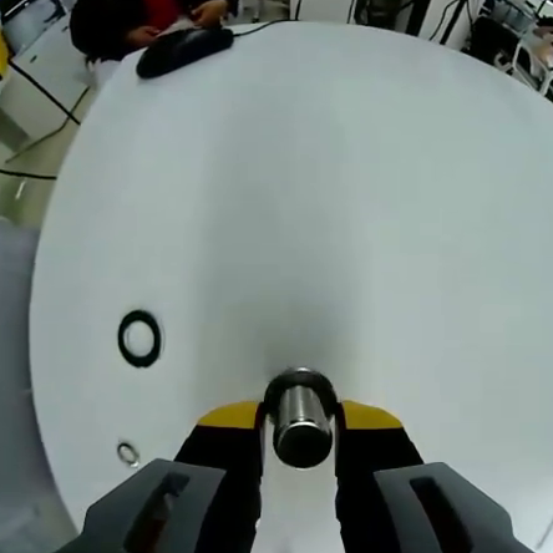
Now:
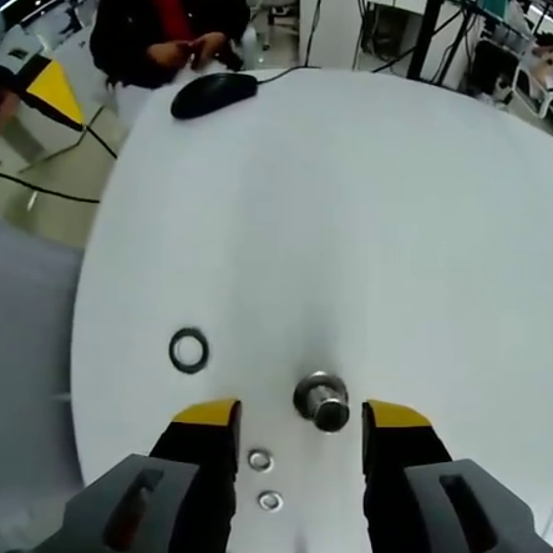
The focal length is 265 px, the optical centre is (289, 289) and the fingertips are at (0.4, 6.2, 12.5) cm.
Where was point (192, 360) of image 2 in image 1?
[143, 350]
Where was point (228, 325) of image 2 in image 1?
[191, 312]
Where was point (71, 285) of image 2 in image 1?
[28, 270]
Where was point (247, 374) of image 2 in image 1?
[212, 369]
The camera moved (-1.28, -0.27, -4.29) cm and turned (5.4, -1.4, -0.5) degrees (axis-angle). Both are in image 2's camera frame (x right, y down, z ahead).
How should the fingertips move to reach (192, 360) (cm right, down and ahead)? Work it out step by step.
In image 1: (143, 350)
Lens distortion: too large to triangulate
Depth by eye ≈ 18.1 cm
Right of the camera ≈ -7.1 cm
Down from the camera ≈ 5.2 cm
Offset = (right, down, depth) - fingertips = (-7.1, 5.2, 18.1) - (0.4, 6.2, 12.5) = (-7.5, -1.0, 5.6) cm
Between the fingers? no
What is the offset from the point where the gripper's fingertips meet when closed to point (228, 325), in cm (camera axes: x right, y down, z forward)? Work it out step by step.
In image 1: (191, 312)
Lens distortion: too large to triangulate
Depth by eye ≈ 18.8 cm
Right of the camera ≈ -4.4 cm
Down from the camera ≈ 2.7 cm
Offset = (right, down, depth) - fingertips = (-4.4, 2.7, 18.8) - (0.4, 6.2, 12.5) = (-4.8, -3.5, 6.3) cm
Between the fingers? no
